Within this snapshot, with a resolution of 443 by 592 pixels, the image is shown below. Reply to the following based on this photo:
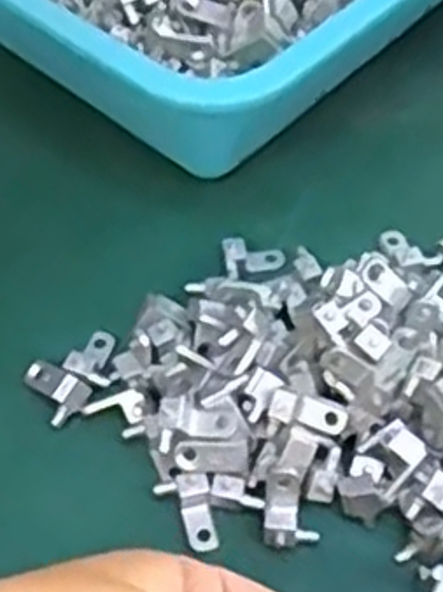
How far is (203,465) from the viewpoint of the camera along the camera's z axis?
318mm

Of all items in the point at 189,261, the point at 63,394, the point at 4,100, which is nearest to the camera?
the point at 63,394

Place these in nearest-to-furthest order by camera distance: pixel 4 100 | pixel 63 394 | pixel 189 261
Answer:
pixel 63 394, pixel 189 261, pixel 4 100

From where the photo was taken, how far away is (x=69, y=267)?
14.66 inches

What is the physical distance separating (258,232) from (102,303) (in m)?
0.069

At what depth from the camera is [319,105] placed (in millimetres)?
422

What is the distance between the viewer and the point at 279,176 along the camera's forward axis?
1.336ft

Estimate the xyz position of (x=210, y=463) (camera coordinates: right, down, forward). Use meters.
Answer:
(-0.003, 0.052, 0.318)

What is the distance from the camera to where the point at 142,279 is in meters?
0.368

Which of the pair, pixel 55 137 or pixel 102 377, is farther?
pixel 55 137

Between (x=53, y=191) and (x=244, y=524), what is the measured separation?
5.94 inches

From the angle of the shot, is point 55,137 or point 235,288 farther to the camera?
point 55,137

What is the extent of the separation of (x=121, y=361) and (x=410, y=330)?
0.097 metres

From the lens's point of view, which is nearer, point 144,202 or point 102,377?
point 102,377

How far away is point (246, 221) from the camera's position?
0.392m

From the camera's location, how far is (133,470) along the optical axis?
12.94 inches

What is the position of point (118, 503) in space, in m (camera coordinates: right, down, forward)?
(-0.033, 0.065, 0.321)

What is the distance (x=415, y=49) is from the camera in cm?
44.4

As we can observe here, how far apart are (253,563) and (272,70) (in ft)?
0.526

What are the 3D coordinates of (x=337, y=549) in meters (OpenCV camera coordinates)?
(0.035, 0.078, 0.315)

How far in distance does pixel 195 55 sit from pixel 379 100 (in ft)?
0.325

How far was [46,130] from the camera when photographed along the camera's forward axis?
413 millimetres
